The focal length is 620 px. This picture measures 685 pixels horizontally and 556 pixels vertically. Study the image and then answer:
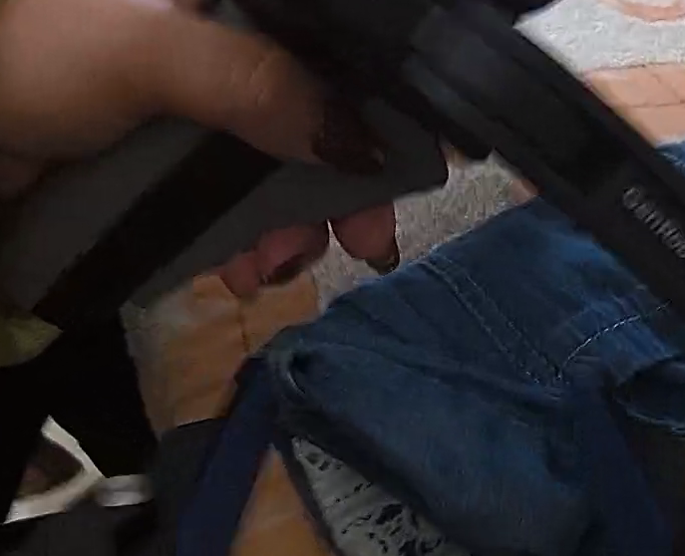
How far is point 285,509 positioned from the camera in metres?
0.171

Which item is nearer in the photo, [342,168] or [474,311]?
[342,168]

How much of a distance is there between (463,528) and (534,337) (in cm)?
4.9

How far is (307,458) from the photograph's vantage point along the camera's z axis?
15.5cm

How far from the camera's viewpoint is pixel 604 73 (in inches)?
11.40

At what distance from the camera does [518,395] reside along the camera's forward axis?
131 mm

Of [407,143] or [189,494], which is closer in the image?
[189,494]

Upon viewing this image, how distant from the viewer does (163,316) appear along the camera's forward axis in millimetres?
222

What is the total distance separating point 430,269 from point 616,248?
0.064m

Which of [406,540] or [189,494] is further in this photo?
[406,540]

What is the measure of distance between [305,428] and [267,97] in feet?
0.272

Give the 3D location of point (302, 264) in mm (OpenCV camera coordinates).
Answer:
(-10, -3, 157)

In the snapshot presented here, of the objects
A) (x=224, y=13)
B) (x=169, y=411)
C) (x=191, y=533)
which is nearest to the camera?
(x=191, y=533)

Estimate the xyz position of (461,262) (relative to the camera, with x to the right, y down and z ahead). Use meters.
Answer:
(0.032, -0.004, 0.163)

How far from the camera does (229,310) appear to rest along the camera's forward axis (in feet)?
0.709

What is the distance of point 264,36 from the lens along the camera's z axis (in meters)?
0.097

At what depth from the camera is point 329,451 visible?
0.146 metres

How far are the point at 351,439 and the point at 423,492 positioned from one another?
2.0cm

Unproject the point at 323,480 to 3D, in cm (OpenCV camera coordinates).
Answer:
(-0.6, 5.1, 14.9)

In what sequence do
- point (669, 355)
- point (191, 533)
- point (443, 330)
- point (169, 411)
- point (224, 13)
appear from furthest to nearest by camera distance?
point (169, 411), point (443, 330), point (669, 355), point (224, 13), point (191, 533)

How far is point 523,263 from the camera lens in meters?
0.156

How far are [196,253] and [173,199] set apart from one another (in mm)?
15

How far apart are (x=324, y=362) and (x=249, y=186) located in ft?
0.142
